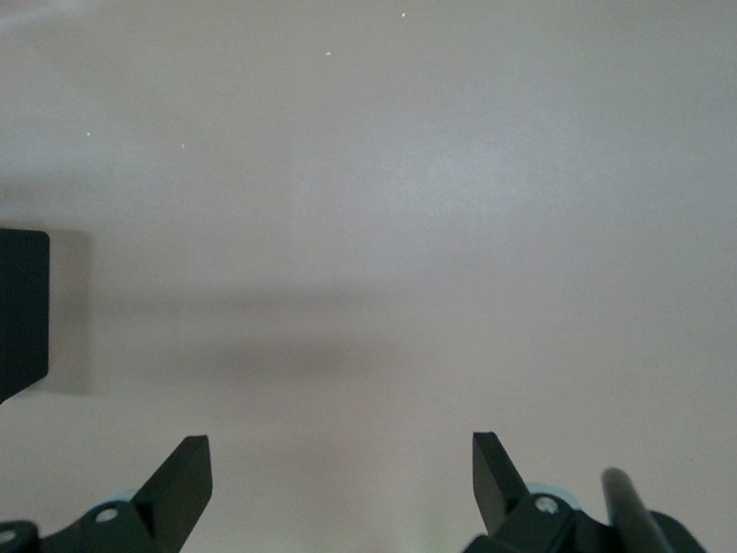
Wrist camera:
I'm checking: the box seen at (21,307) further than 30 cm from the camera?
yes
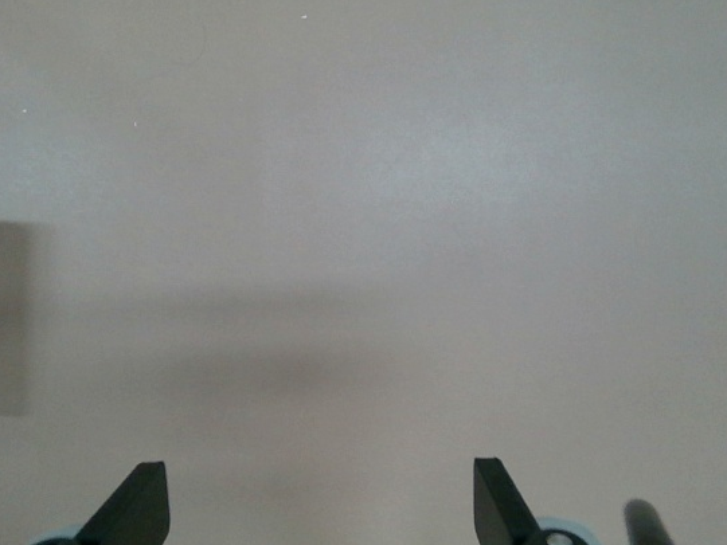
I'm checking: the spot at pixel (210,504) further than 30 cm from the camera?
yes
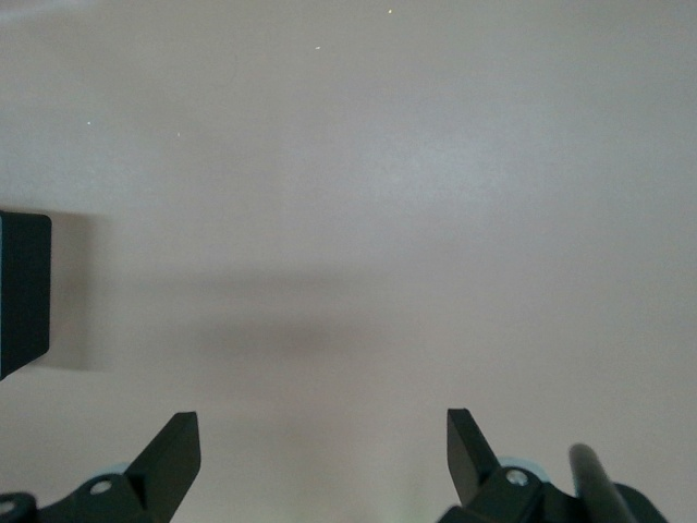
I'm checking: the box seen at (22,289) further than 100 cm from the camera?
no
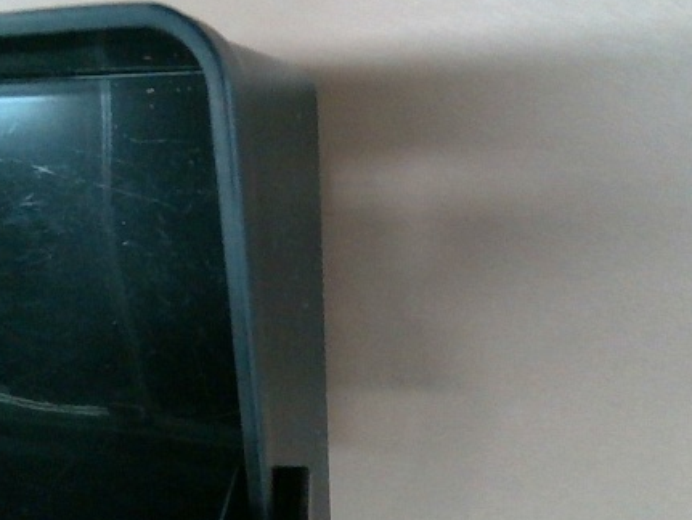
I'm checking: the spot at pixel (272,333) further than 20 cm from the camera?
no
